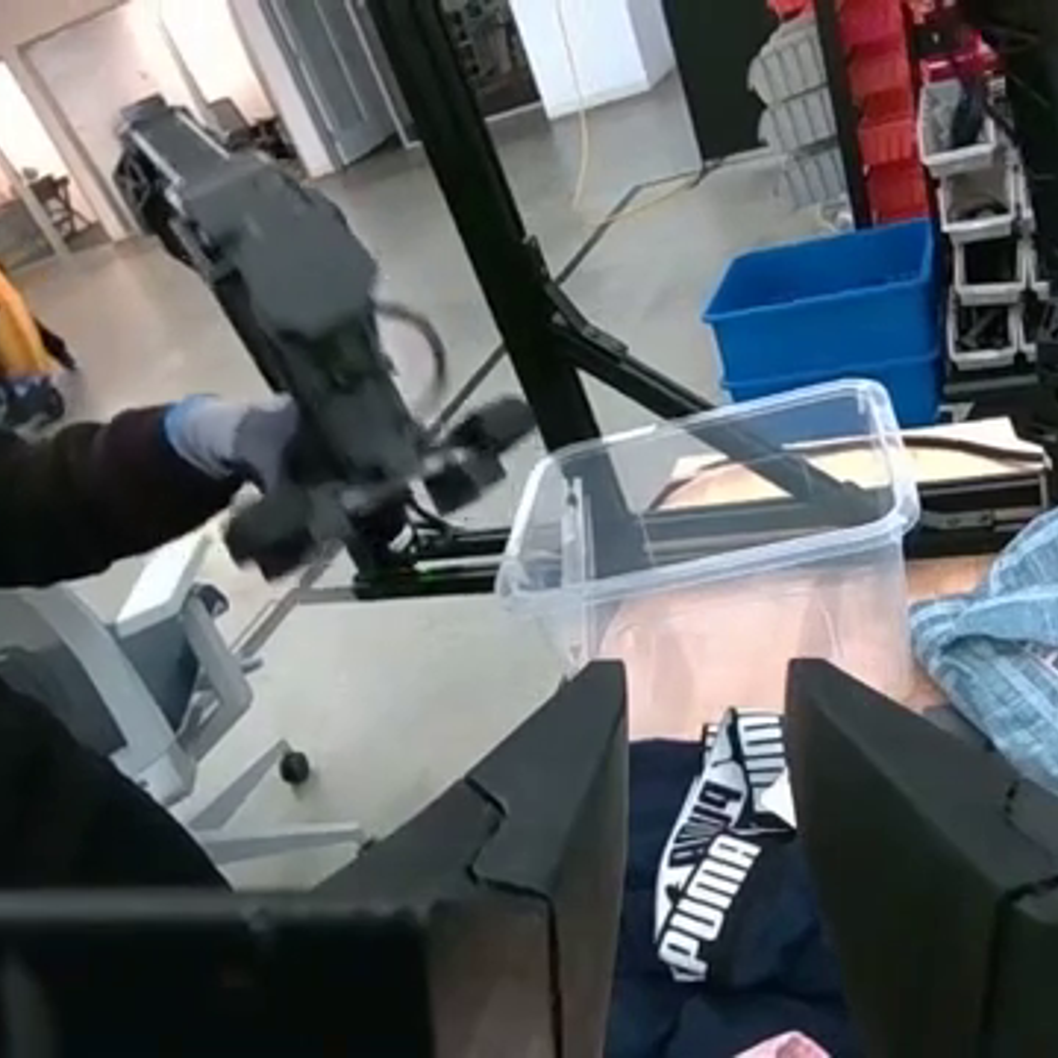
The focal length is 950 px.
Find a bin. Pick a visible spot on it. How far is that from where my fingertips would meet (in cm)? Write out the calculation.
Where the fingertips would meet: at (700, 695), depth ~ 10.9 cm
Bin: at (818, 312), depth ~ 220.3 cm
Ahead = object depth - fingertip depth = 220.3 - 10.9 = 209.4 cm
Right of the fingertips ~ 47.9 cm
Down from the fingertips ~ -53.2 cm
Distance = sqrt(ahead**2 + right**2 + down**2) = sqrt(209.4**2 + 47.9**2 + (-53.2)**2) = 221.3 cm
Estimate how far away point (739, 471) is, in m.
0.697
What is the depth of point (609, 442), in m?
0.701
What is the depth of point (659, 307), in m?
3.445
